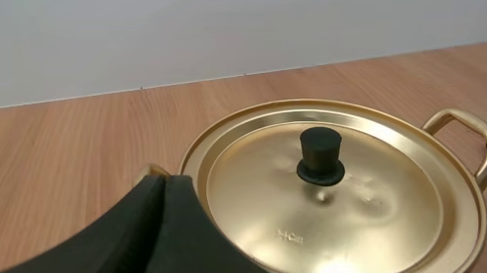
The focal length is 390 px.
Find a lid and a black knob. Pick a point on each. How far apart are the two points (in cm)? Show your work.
Lid: pixel (338, 195), depth ≈ 20.7 cm
Black knob: pixel (318, 168), depth ≈ 21.3 cm
Offset across the image ≈ 1.7 cm
Depth offset = 21.3 - 20.7 = 0.6 cm
Straight-line distance = √(offset across the image² + depth offset²) = √(1.7² + 0.6²) = 1.8 cm
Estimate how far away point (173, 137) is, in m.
0.399
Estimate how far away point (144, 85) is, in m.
0.497
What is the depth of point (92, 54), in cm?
46.6
